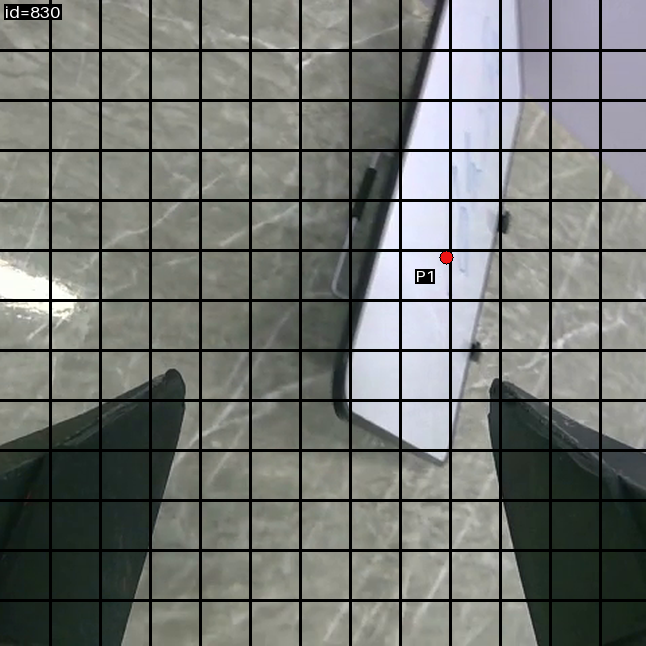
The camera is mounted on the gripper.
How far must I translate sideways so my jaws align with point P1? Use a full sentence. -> The side offset from the fingertips to point P1 works out to 67 millimetres to the right.
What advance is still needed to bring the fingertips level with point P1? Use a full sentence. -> The gripper's remaining advance to be level with point P1 is 194 millimetres.
